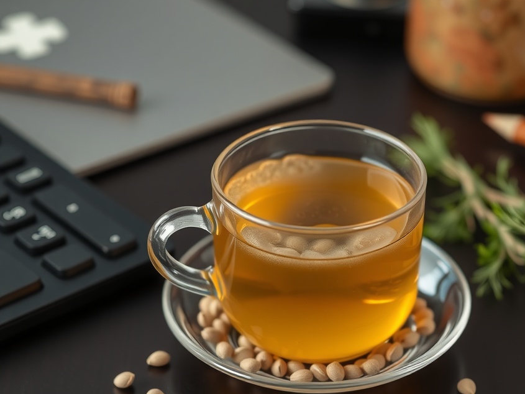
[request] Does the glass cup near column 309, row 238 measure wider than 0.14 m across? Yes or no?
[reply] no
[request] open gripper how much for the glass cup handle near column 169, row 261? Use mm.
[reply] 27 mm
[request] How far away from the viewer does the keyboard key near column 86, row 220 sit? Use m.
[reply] 0.554 m
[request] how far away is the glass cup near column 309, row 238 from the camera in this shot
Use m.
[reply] 0.462 m
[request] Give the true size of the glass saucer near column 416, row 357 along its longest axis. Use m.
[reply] 0.126 m
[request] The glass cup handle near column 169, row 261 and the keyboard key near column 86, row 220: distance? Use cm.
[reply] 7.1 cm
